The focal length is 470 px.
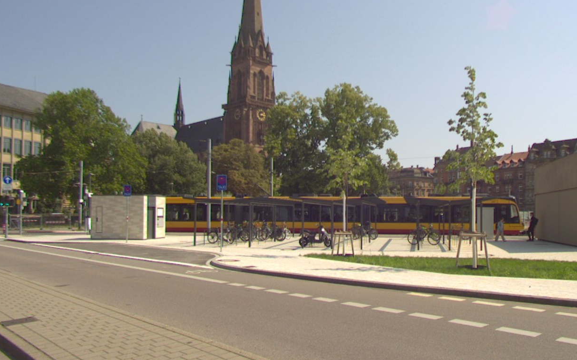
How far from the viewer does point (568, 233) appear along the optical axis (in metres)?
22.9

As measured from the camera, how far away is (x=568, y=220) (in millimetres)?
22992

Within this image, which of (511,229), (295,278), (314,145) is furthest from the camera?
(314,145)

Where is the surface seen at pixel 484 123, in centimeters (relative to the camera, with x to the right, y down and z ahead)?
(584, -165, 1353)

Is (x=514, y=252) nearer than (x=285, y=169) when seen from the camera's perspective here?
Yes

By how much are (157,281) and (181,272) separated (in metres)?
2.38

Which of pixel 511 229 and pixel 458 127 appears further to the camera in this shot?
pixel 511 229

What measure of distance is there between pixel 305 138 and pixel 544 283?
64.7m

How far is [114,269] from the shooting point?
15.5 meters

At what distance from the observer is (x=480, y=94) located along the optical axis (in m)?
13.7

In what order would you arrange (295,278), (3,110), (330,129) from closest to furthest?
(295,278) < (330,129) < (3,110)

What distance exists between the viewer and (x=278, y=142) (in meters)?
70.3

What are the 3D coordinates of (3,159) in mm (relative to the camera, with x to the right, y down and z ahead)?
(-47703, -3252, 86224)

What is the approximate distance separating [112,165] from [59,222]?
12030 millimetres

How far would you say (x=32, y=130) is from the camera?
77.8m

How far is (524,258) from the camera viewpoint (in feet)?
61.7

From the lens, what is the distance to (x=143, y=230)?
31.5 m

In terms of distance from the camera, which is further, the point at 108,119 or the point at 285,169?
the point at 108,119

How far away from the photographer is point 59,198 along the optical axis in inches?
3260

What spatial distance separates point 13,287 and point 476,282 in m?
9.59

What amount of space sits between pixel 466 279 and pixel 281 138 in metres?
61.3

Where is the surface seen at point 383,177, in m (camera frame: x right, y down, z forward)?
(14.07, -0.39, 68.74)

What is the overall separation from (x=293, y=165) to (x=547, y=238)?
49.9 m
